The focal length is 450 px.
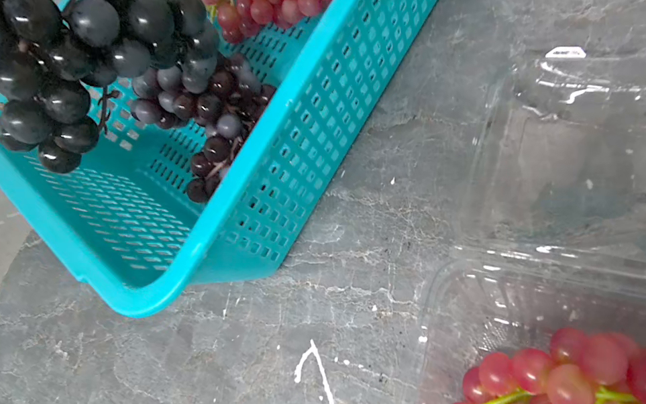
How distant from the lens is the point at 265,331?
1.001 ft

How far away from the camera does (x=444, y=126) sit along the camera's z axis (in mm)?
292

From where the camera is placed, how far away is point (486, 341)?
23.4cm

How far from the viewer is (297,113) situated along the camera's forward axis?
24.4 cm

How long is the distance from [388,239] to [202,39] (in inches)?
5.84

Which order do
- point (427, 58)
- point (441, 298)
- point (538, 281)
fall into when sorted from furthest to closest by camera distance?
point (427, 58), point (441, 298), point (538, 281)

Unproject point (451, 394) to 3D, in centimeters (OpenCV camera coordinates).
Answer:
(7.0, 9.7, 23.4)

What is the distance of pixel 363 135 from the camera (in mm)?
321

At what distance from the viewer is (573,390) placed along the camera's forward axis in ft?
0.553

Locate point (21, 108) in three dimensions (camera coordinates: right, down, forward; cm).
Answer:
(-12.2, -3.6, 20.5)

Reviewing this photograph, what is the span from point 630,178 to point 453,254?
103 millimetres

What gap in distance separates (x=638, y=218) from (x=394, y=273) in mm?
137

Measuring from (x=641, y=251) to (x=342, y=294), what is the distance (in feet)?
0.558

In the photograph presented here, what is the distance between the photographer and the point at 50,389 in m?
0.383

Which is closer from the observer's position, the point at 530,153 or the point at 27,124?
the point at 27,124

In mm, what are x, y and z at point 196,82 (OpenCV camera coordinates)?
(-68, -61, 262)

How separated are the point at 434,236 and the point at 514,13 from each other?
0.154 metres

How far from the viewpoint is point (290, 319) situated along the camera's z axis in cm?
29.8

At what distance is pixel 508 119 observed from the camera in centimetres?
27.1

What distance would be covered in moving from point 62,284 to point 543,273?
0.395 m

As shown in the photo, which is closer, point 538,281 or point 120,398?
point 538,281

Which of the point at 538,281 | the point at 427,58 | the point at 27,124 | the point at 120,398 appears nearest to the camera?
the point at 27,124

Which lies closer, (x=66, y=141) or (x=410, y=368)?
(x=66, y=141)
